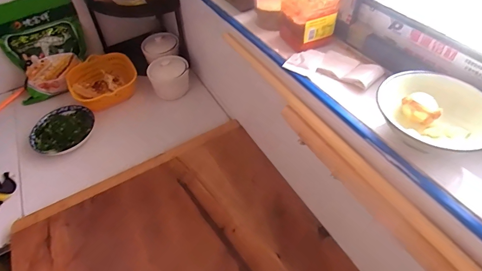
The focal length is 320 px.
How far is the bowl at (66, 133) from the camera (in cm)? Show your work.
Endpoints: (30, 145), (93, 114)
True size: about 20.5 cm
Apparent size = sqrt((93 - 30)^2 + (145 - 114)^2) = 70 px
Distance from the camera = focal length * true size / apparent size = 320 * 20.5 / 70 = 93.7 cm
